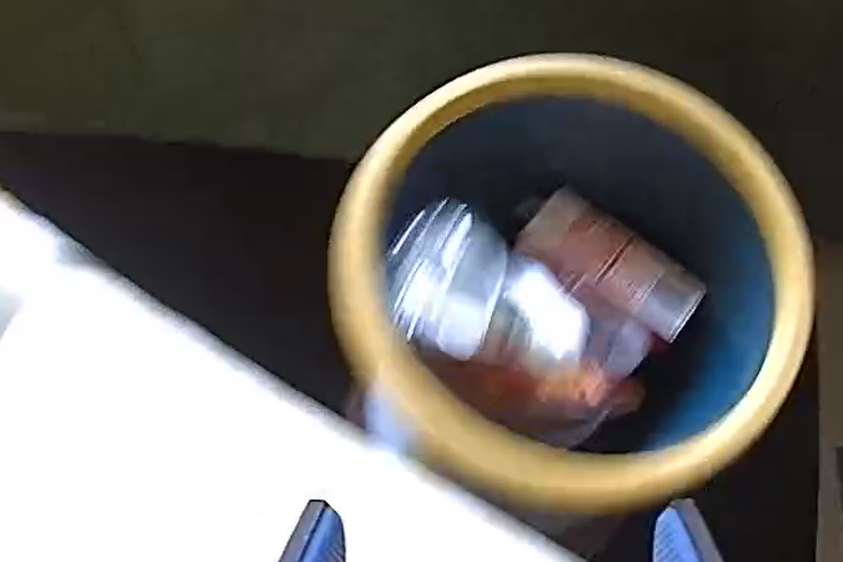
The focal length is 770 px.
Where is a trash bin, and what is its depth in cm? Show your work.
Pixel: (620, 134)
Opposite edges: (428, 95), (719, 469)
Span in the image = sqrt((719 - 428)^2 + (469 - 95)^2) = 474 px
Physical span ≈ 22.4 cm
Distance = focal length * physical span / span in the image = 770 * 22.4 / 474 = 36.4 cm
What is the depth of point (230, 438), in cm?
26.0
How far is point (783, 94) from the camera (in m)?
0.772
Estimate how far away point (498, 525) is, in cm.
27.1
